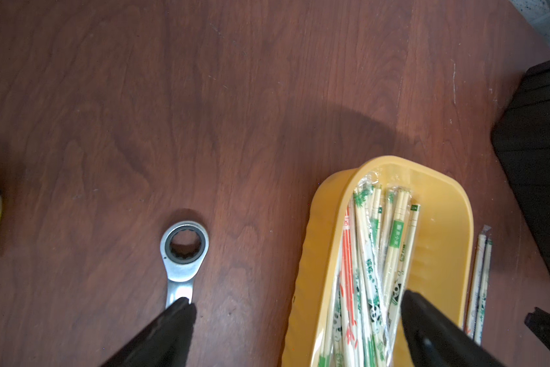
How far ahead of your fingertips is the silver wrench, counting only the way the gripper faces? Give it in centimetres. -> 4.8 cm
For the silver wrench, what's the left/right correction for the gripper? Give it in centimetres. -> left 8.4 cm
